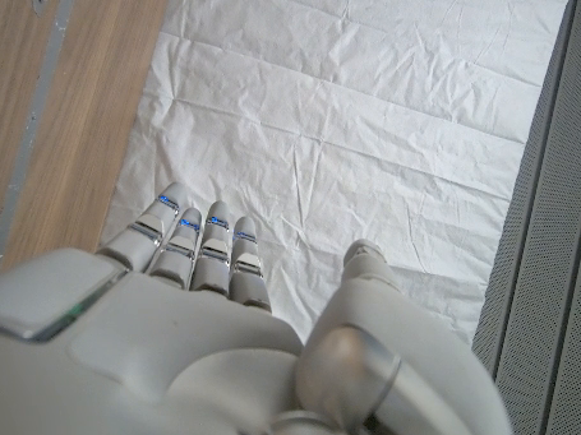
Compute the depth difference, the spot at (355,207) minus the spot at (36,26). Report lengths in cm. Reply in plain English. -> Close to 39.8 centimeters.
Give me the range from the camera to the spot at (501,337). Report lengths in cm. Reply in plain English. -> Estimated at 138.1 centimeters.
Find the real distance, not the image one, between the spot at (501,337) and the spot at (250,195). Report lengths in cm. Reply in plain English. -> Estimated: 141.2 centimeters.
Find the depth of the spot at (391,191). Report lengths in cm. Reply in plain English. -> Close to 63.5 centimeters.
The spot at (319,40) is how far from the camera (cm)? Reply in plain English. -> That's 58.3 centimeters.
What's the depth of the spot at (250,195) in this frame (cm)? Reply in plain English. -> The depth is 54.6 centimeters.
